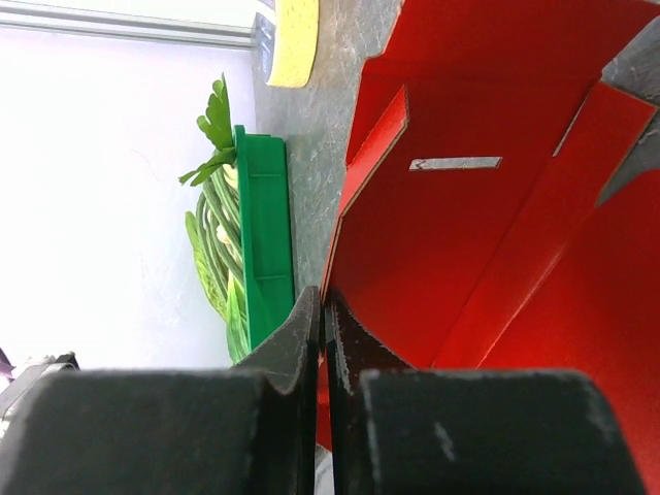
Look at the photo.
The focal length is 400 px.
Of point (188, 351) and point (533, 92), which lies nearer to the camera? Point (533, 92)
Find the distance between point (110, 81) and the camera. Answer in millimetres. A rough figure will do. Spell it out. Six hundred seventy-seven millimetres
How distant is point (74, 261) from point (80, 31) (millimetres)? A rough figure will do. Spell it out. Three hundred seventy-seven millimetres
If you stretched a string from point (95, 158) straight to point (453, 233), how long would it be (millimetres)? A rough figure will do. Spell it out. Seven hundred two millimetres
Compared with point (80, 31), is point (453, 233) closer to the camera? Yes
